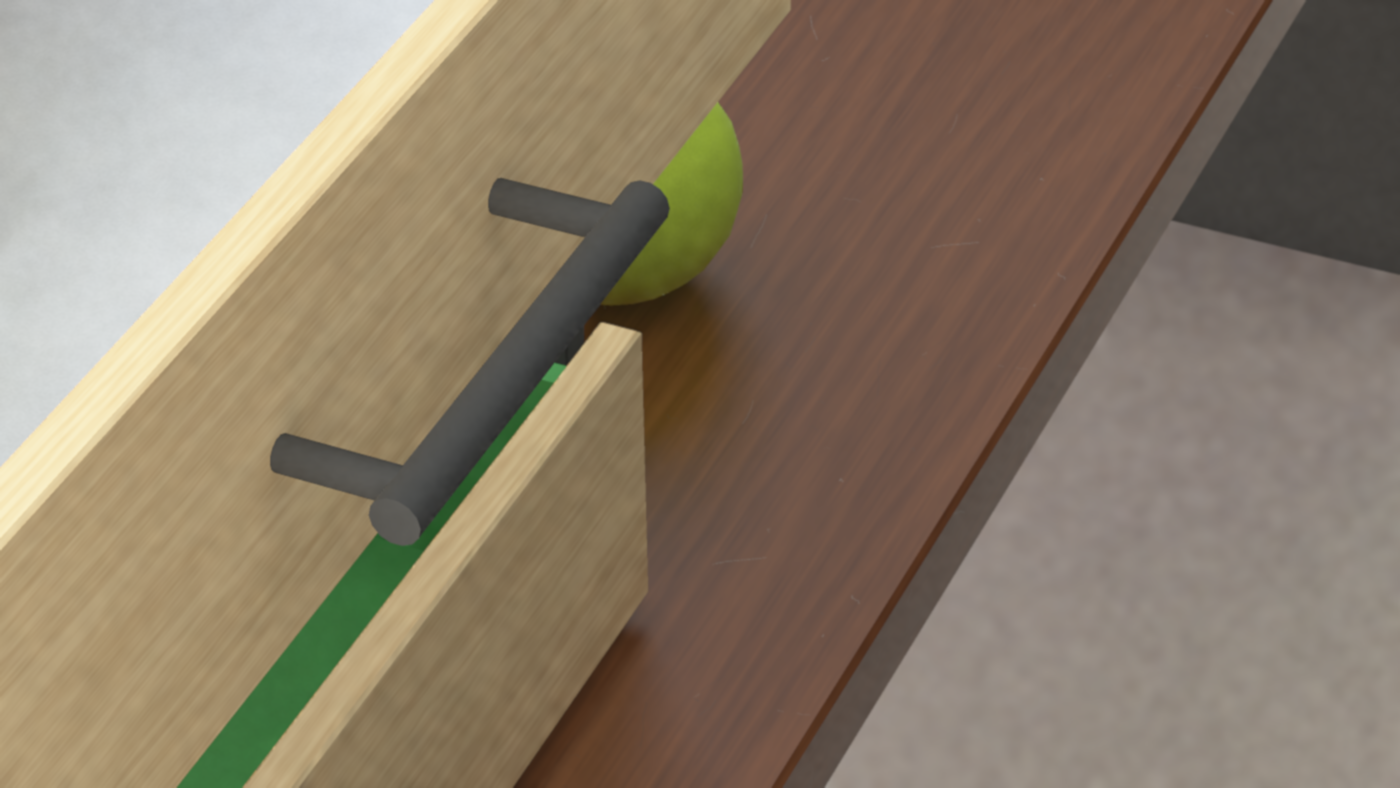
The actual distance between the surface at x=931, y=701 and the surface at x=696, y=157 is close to one hundred six centimetres.
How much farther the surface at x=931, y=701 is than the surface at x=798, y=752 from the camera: one hundred fourteen centimetres.
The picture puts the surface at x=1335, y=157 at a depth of two hundred forty-eight centimetres.
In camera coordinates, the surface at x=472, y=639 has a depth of ninety-eight centimetres.
